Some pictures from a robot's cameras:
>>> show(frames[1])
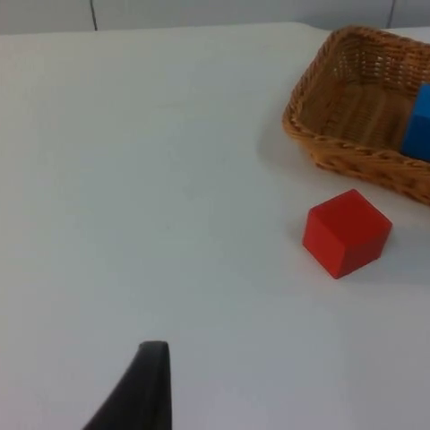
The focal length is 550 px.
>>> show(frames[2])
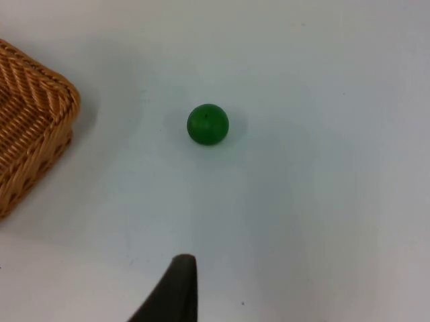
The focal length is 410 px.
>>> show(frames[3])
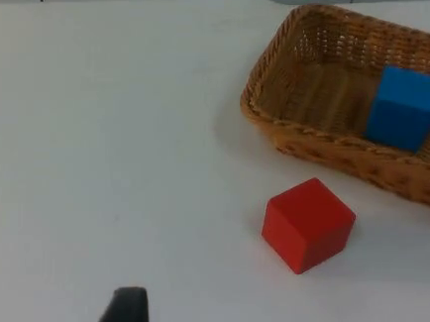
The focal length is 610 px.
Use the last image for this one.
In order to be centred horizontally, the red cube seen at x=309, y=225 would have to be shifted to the left.
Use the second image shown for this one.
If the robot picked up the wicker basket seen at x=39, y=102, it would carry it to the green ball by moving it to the right in the frame.
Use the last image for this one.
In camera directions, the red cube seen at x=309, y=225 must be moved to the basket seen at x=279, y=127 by 1.0 centimeters to the left, 7.8 centimeters up and 6.3 centimeters forward.
